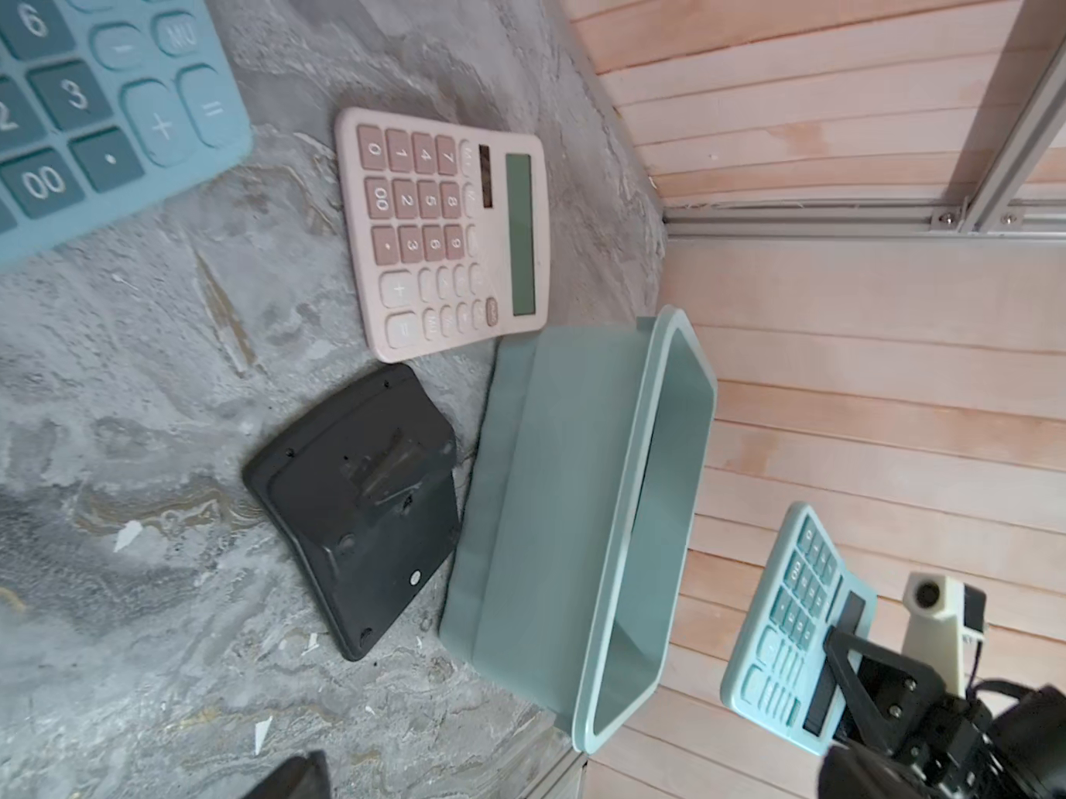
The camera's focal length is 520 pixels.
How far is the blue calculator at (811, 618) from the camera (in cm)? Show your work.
True size ≈ 11.7 cm
Opposite edges: (769, 730), (837, 552)
Size in the image = √((837 − 769)² + (730 − 552)²) = 191 px
Distance from the camera = focal length × true size ÷ size in the image = 520 × 11.7 ÷ 191 = 31.9 cm
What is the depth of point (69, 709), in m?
0.202
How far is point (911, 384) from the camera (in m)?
0.666
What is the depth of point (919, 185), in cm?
61.4
